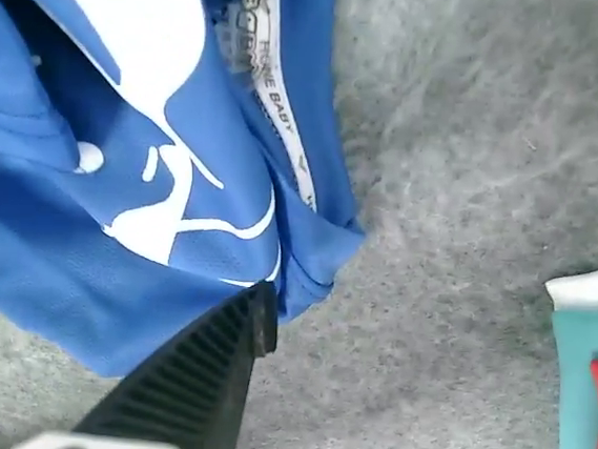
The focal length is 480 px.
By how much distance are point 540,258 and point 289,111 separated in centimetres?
10.8

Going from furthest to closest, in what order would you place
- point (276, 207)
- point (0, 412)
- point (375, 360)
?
point (0, 412)
point (375, 360)
point (276, 207)

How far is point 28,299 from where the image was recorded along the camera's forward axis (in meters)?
0.161

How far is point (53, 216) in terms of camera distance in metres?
0.157

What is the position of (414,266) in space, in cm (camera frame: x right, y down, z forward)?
(4.4, 1.6, 18.2)

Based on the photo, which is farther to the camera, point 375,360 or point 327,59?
point 375,360

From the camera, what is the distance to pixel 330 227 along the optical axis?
141 millimetres

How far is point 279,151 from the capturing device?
13.7 centimetres

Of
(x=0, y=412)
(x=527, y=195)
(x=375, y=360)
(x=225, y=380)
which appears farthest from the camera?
(x=0, y=412)

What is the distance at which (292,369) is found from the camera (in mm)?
218

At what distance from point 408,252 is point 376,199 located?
0.086 ft

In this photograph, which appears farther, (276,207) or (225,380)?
(276,207)

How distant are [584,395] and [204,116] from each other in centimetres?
16.0

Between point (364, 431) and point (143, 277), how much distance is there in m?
0.142

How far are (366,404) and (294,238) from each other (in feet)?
0.400

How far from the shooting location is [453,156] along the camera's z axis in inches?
6.20

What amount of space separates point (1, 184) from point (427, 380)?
0.183 metres

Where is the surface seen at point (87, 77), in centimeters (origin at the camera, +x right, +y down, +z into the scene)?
(-5.6, -3.9, 12.7)

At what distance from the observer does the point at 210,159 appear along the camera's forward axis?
11.7 centimetres

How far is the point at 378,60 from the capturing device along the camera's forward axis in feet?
0.470

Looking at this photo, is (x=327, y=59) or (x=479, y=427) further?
(x=479, y=427)

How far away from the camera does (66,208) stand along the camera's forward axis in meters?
0.158

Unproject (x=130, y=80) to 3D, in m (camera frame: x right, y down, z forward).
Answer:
(-0.036, -0.031, 0.101)
